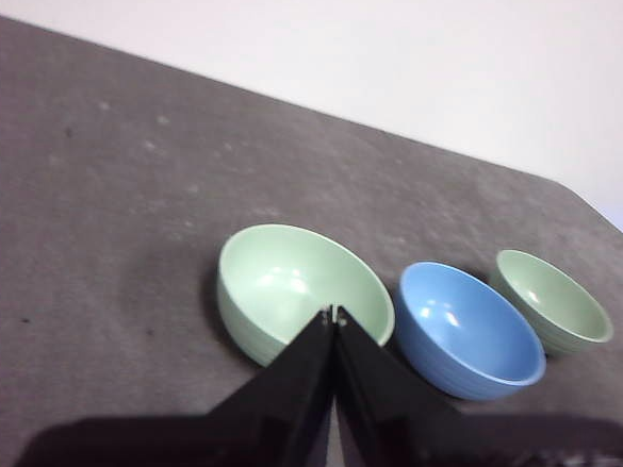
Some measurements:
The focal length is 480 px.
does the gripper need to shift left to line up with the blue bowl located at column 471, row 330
No
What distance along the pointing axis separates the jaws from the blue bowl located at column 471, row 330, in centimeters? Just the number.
28.6
